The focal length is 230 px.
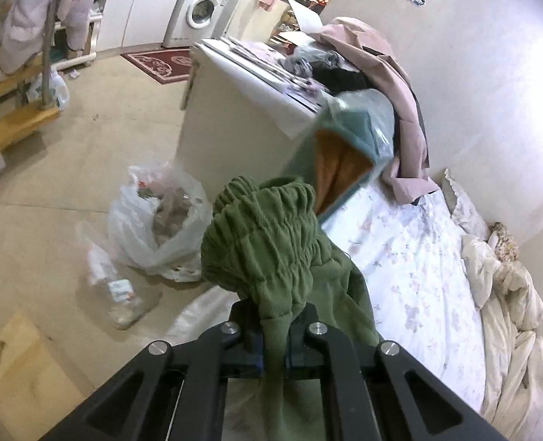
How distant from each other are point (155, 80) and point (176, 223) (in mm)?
1297

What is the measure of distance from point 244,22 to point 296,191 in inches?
118.95

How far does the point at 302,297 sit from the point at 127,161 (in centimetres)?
99.5

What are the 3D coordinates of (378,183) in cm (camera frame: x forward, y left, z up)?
(61.9, -30.8, 10.7)

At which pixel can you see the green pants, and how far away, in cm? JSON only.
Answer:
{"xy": [266, 244], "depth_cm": 9.2}

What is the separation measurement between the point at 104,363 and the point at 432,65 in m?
1.880

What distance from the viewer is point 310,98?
0.440m

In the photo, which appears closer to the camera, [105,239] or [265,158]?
[265,158]

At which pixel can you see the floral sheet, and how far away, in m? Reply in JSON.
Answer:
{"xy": [415, 267], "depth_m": 0.495}

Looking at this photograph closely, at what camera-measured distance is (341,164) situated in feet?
0.700

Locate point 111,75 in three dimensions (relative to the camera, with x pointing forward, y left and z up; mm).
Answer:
(1107, 1120, 1016)

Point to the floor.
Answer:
(61,191)

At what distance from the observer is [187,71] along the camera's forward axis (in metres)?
1.514

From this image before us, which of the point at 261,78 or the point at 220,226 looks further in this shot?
the point at 261,78

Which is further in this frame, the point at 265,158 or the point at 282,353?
the point at 265,158

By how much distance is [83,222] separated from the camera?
60.2cm

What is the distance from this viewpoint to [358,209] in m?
0.455

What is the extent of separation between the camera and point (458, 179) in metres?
1.105

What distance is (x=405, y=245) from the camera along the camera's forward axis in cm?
51.8

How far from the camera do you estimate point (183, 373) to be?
6.0cm
